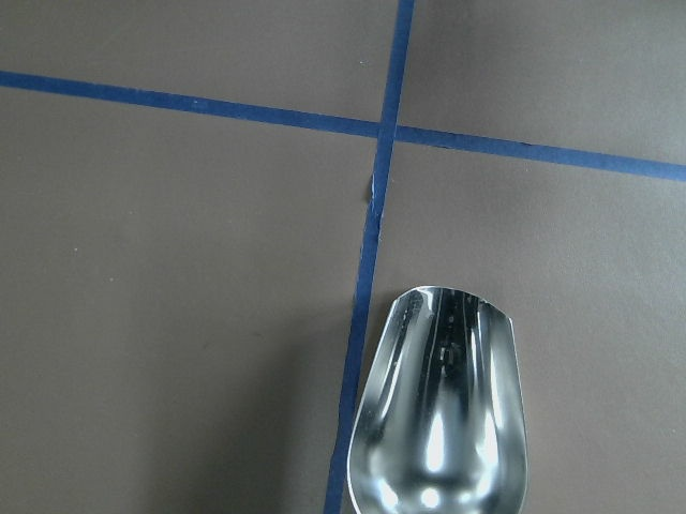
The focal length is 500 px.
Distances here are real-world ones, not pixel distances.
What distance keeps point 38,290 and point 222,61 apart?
0.185 metres

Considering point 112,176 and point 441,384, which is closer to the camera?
point 441,384

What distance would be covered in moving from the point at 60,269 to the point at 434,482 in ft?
0.854

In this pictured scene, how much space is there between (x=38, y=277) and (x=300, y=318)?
167mm

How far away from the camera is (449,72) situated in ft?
1.030

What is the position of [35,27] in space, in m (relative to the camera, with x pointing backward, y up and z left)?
(-0.317, 0.147, 0.198)

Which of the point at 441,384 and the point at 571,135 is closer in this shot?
the point at 441,384

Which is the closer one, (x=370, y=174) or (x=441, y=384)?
(x=441, y=384)

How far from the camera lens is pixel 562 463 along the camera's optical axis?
0.304 metres

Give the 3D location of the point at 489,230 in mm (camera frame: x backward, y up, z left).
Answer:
(-310, 15, -91)

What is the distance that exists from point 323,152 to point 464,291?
123mm

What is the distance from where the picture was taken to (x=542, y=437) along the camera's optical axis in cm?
30.5

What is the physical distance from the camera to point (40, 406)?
30.7cm

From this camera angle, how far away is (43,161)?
0.313 meters

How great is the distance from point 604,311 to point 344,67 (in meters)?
0.223

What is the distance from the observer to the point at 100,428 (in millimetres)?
307

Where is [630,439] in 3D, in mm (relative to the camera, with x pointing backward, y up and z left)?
(-305, -114, -177)

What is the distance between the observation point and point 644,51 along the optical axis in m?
0.314

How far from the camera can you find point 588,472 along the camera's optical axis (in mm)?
304

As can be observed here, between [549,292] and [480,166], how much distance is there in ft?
0.294

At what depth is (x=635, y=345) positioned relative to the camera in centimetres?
30.7
